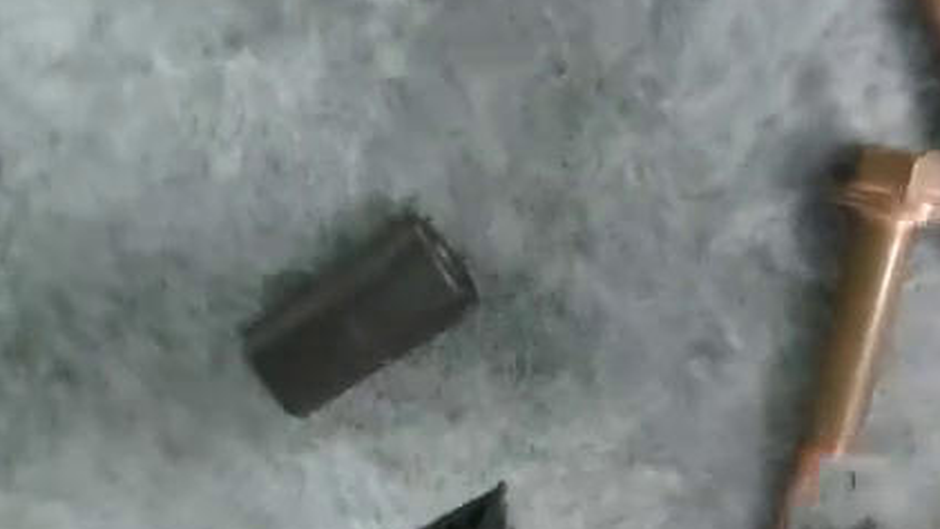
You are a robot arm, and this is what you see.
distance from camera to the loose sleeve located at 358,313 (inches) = 6.1
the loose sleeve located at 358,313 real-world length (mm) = 36
